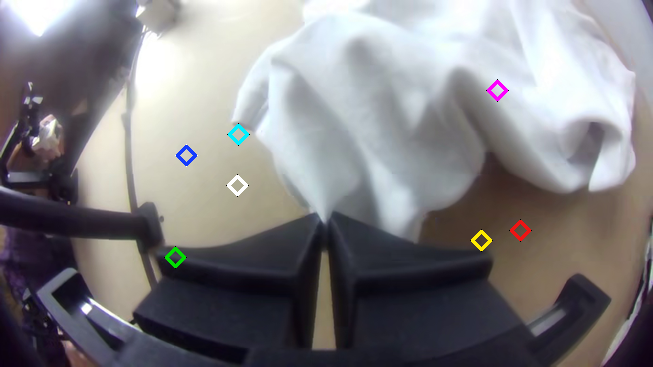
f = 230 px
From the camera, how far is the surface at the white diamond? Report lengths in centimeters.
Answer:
About 17.0 cm from the camera.
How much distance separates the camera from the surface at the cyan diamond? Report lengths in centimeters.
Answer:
Depth: 18.1 cm.
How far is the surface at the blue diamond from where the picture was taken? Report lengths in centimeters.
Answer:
Maybe 19.0 cm.
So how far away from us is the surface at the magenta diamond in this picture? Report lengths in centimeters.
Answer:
Somewhere near 11.5 cm.
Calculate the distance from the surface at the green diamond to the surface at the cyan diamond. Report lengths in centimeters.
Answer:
Roughly 15.6 cm.
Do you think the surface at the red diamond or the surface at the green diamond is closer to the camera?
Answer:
The nearer one is the surface at the green diamond.
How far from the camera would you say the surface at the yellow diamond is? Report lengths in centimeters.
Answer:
The camera is 12.1 cm from the surface at the yellow diamond.
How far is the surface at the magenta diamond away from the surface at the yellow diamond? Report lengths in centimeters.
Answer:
Looks like 9.7 cm.
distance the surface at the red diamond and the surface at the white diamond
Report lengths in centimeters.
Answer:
Just about 21.3 cm.
